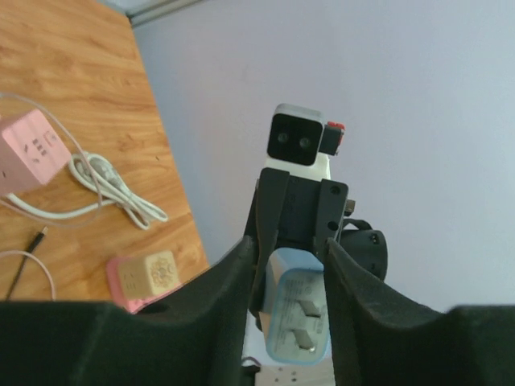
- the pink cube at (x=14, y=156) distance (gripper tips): 302 mm.
